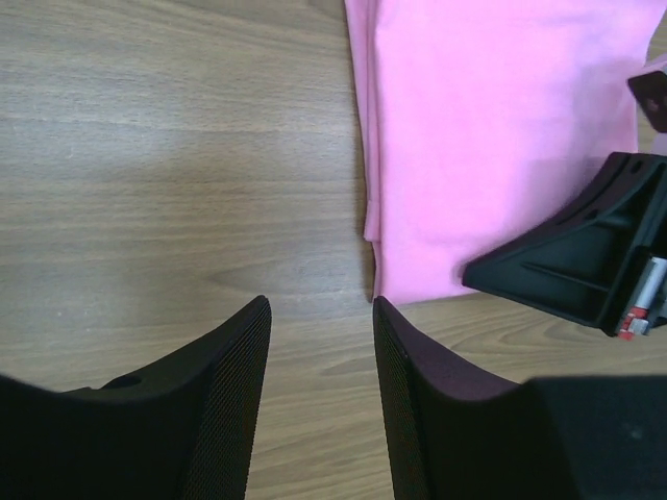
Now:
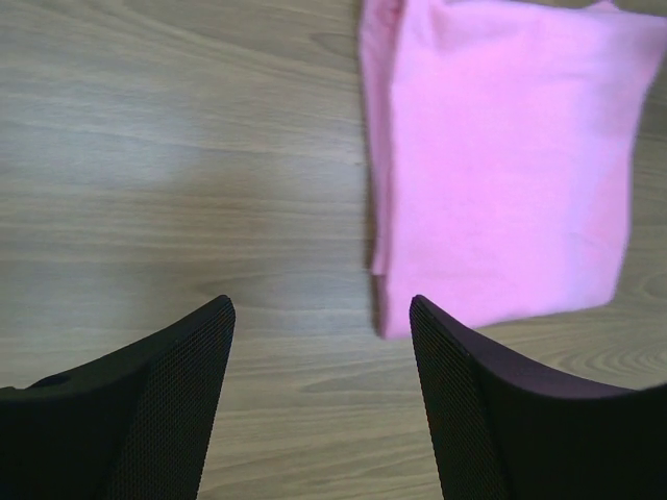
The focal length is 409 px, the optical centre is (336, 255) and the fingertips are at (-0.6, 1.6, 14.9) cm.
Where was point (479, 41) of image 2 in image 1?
out of view
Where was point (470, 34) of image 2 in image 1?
out of view
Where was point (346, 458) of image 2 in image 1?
[369, 437]
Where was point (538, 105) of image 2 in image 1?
[538, 54]
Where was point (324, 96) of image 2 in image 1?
[326, 66]
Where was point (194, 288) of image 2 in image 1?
[205, 279]
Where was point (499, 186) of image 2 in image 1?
[499, 143]
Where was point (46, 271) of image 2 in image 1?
[52, 272]
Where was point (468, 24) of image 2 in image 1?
out of view
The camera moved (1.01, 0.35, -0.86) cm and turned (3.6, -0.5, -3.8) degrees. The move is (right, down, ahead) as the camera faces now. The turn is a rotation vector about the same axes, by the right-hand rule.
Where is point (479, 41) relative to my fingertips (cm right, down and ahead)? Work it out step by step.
In image 1: out of view, so can't triangulate
Depth ~ 24.8 cm
Right of the camera ~ 8.8 cm
Down from the camera ~ -13.2 cm
Offset = (right, down, depth) - fingertips = (8.8, -13.2, 24.8) - (-0.6, 1.6, 14.9) = (9.4, -14.8, 9.9) cm
Between the fingers? no
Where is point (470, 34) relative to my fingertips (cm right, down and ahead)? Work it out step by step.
In image 1: out of view, so can't triangulate
Depth ~ 24.4 cm
Right of the camera ~ 8.1 cm
Down from the camera ~ -13.3 cm
Offset = (right, down, depth) - fingertips = (8.1, -13.3, 24.4) - (-0.6, 1.6, 14.9) = (8.7, -14.9, 9.5) cm
Between the fingers? no
